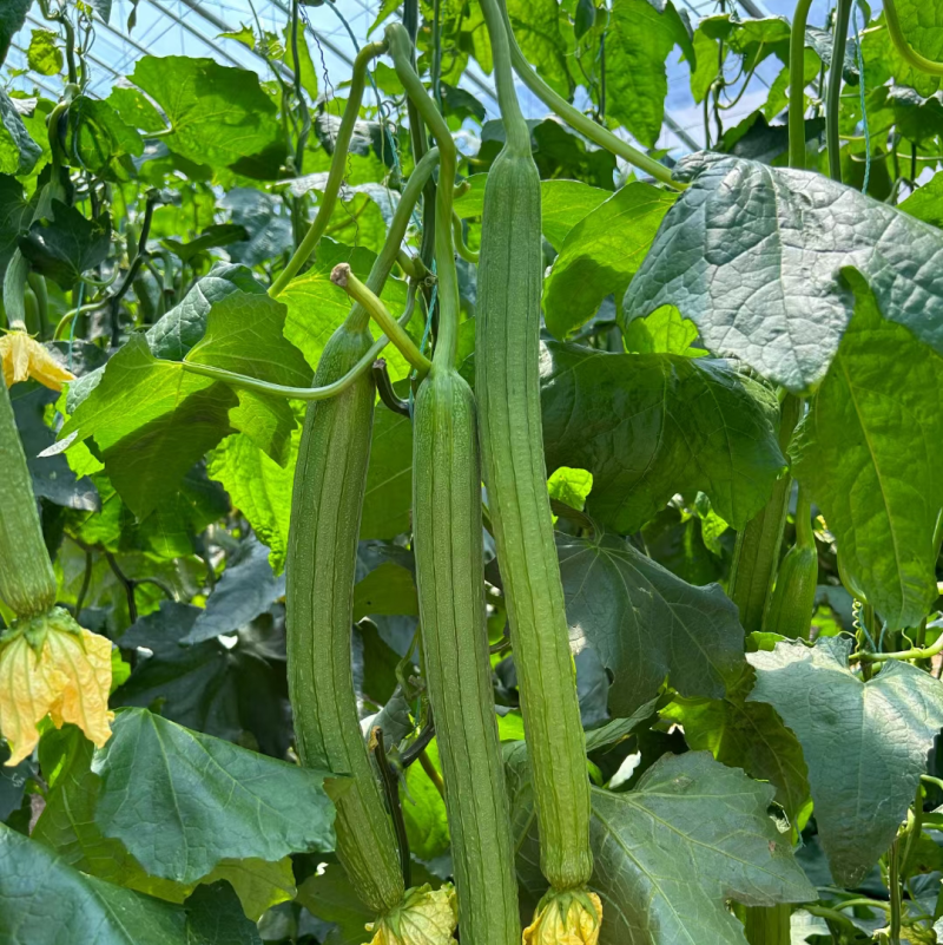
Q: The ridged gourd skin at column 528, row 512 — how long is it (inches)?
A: 16.8 inches
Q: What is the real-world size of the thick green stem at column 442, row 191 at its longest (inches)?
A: 8.5 inches
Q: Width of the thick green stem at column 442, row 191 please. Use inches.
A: 0.4 inches
